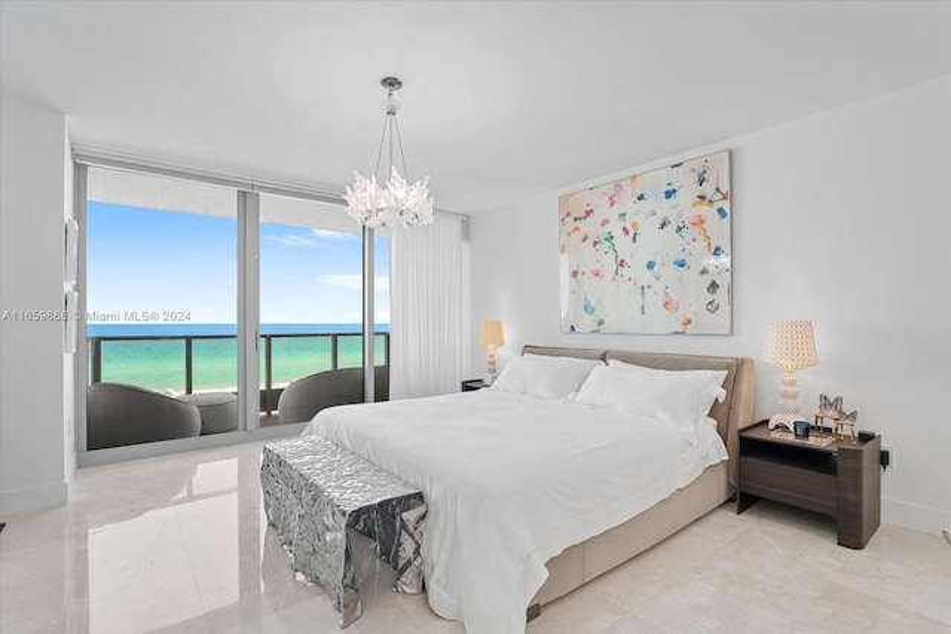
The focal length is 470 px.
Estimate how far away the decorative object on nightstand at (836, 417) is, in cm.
272.7
